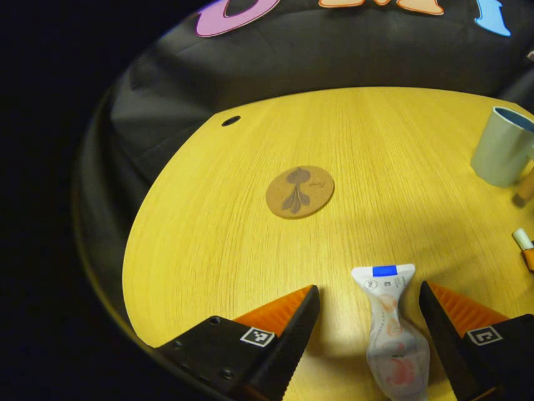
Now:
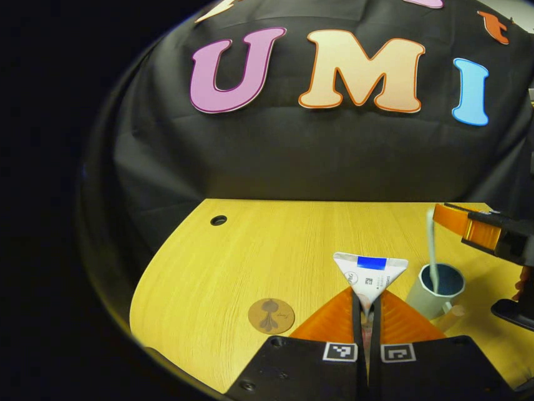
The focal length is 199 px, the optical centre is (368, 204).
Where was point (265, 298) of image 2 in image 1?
[291, 169]
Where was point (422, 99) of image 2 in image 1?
[444, 6]
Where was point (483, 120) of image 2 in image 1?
[507, 33]
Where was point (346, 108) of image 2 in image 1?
[368, 7]
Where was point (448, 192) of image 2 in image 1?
[479, 87]
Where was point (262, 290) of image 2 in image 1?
[287, 163]
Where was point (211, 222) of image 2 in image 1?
[222, 124]
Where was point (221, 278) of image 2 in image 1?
[235, 164]
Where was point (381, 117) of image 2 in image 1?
[405, 15]
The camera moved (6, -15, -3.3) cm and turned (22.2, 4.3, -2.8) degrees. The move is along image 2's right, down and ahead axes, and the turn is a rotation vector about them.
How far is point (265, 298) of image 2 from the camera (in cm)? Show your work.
Same point in image 1: (291, 169)
Lens distortion: too large to triangulate
Estimated depth ≈ 28.4 cm
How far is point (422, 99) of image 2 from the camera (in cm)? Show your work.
Same point in image 1: (444, 6)
Lens distortion: too large to triangulate
Estimated depth ≈ 49.6 cm
